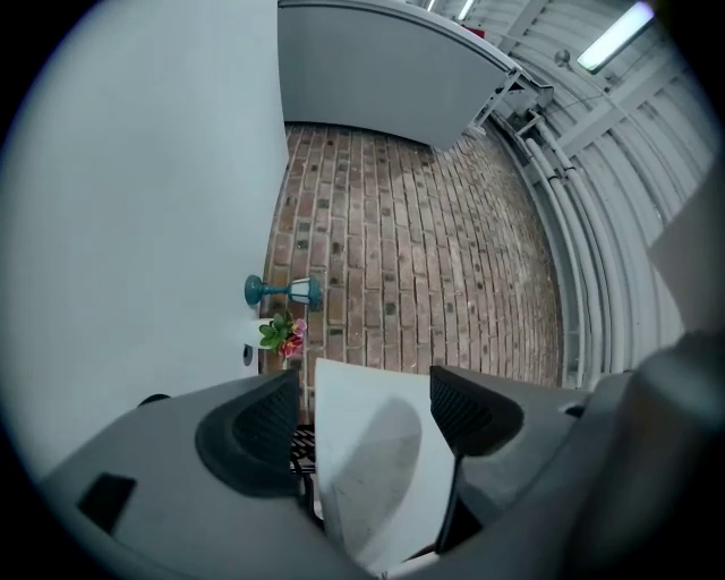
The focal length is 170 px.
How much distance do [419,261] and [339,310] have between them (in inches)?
13.15

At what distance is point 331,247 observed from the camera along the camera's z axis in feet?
1.771

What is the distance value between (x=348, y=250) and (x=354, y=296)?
0.150 meters

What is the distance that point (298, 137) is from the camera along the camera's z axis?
2.002 feet

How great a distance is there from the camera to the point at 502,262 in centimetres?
71.0

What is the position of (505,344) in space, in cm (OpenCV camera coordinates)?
(63.1, 26.3, 62.2)

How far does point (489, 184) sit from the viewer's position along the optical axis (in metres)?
0.841

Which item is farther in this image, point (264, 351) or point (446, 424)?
point (264, 351)

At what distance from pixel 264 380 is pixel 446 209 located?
0.844 meters

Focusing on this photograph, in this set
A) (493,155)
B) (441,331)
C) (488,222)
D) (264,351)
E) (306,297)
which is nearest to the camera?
(306,297)

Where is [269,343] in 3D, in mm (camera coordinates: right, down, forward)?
(-199, 119, 318)

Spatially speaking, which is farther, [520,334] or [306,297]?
[520,334]

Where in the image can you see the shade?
(368,453)

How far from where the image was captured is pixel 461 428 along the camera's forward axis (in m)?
0.050

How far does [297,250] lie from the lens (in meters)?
0.513

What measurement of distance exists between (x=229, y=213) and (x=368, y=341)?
47.7cm

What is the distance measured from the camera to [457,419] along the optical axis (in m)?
0.053

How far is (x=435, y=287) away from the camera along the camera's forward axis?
1.946ft
